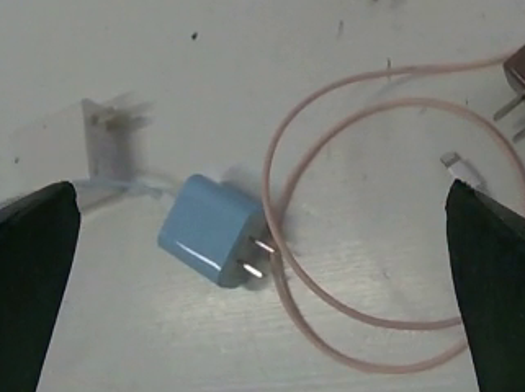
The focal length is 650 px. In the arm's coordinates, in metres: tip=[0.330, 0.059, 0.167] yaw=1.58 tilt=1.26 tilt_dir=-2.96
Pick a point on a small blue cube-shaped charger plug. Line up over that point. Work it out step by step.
Small blue cube-shaped charger plug: pixel (216, 231)
Spot straight below the gripper: (443, 270)
Offset right in the image ≈ -0.098 m
Offset up in the image ≈ 0.020 m
Image right, in the arm's axes = (cos(yaw), sin(yaw)) = (cos(1.58), sin(1.58)) = (-0.009, 1.000)
Image up, in the arm's axes = (-sin(yaw), cos(yaw)) = (-1.000, -0.009)
Move = offset right × image right + offset up × image up = -0.098 × (-0.009, 1.000) + 0.020 × (-1.000, -0.009) = (-0.019, -0.098) m
Goal = tip + move = (0.330, 0.059) + (-0.019, -0.098) = (0.311, -0.039) m
Length of the move = √((-0.019)² + (-0.098)²) = 0.100 m
Lined up already (within 0.02 m)? 0.100 ≥ 0.02, so no
